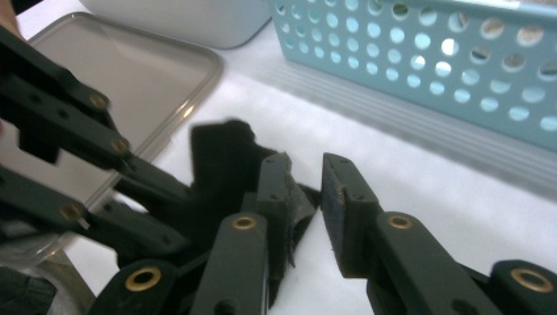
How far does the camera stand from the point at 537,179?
15.9 centimetres

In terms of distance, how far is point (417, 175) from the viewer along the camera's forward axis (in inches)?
6.94

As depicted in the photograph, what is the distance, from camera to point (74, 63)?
33.4cm

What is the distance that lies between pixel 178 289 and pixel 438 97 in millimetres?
190

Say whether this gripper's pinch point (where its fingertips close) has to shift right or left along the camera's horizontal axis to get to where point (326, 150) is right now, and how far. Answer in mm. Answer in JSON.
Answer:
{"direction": "right", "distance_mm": 25}

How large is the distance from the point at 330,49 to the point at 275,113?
64 millimetres

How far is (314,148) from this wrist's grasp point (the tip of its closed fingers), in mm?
93

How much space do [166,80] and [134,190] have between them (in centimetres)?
18.2

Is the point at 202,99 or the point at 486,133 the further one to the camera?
the point at 202,99

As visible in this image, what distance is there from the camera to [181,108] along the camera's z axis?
25.3cm

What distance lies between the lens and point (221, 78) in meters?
0.27

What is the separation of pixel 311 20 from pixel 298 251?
156 millimetres

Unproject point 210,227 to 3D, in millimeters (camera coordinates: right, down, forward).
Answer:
(-27, 28, 116)

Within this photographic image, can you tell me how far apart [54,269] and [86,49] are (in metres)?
0.27

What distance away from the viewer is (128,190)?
0.13 meters

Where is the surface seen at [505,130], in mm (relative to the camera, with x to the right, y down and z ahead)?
(139, -17, 172)

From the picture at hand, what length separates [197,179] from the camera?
0.405 ft

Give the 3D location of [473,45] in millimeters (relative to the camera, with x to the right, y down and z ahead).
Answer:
(101, -58, 145)

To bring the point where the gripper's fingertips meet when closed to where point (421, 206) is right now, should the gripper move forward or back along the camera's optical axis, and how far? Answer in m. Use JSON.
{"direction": "forward", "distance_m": 0.053}

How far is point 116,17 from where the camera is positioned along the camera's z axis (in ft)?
1.16

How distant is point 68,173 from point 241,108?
0.514ft

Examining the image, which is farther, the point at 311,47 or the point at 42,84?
the point at 311,47

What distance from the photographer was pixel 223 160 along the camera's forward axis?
12.6cm

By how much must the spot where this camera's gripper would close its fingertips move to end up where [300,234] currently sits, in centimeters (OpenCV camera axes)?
(0.5, 3.8, 6.0)

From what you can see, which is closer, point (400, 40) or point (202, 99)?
point (400, 40)

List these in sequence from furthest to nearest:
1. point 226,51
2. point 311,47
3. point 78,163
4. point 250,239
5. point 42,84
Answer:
point 226,51
point 78,163
point 311,47
point 42,84
point 250,239

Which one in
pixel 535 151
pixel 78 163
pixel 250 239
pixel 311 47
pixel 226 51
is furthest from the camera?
pixel 226 51
